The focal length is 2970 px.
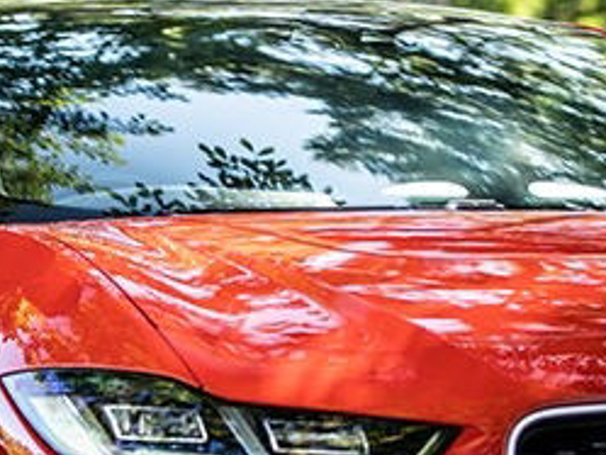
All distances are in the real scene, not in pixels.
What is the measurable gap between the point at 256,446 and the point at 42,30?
195cm

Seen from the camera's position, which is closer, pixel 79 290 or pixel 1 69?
pixel 79 290

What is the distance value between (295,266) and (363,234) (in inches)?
12.9

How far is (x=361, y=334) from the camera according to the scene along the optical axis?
3925mm

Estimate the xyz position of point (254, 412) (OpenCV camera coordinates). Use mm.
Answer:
(-63, 239, 3839)

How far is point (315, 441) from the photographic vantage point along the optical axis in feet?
12.5

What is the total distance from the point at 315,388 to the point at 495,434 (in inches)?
9.7

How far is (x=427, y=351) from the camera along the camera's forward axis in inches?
152

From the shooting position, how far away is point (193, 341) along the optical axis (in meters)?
3.94

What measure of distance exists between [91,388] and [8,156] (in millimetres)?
1109

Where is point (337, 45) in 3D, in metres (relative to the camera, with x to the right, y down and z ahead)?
(0.06, -0.35, 5.61)

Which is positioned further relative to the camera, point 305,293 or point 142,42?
point 142,42

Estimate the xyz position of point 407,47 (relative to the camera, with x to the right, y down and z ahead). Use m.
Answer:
(0.20, -0.34, 5.64)

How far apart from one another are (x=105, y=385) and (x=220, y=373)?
7.4 inches

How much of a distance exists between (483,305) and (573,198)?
113 centimetres

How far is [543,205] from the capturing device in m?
5.05

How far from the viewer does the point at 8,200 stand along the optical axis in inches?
193

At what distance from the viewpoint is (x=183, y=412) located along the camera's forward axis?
387cm

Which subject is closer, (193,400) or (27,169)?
(193,400)

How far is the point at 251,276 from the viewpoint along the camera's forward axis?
4174mm

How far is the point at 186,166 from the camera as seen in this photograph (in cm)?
500
